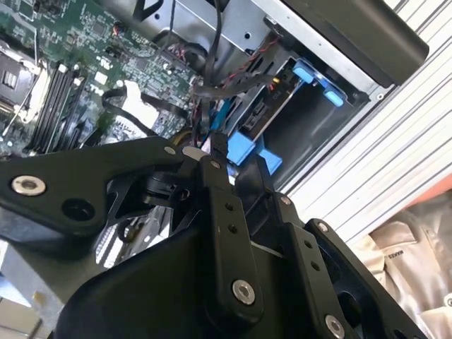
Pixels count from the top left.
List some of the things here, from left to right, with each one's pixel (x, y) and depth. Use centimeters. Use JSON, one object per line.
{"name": "green motherboard", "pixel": [81, 34], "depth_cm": 32.2}
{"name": "black cable", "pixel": [196, 49], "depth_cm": 31.9}
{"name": "black cable", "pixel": [205, 119], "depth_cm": 26.3}
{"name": "black cable", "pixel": [207, 92], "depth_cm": 17.8}

